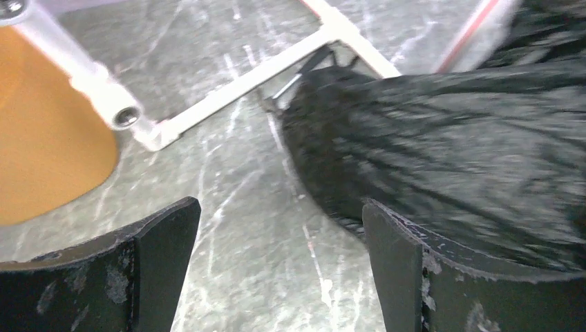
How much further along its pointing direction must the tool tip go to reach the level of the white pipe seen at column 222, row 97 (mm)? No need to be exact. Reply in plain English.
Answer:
Depth-wise, along the approach, the white pipe seen at column 222, row 97 lies in front of the fingers by 295 mm.
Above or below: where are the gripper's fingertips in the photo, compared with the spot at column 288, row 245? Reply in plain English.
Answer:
The gripper's fingertips appear above the spot at column 288, row 245 in the photo.
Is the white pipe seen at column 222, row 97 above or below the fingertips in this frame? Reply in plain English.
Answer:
The white pipe seen at column 222, row 97 appears above the fingertips in the frame.
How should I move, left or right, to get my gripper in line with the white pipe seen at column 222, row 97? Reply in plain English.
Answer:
The side of the gripper that the white pipe seen at column 222, row 97 is on is the left.
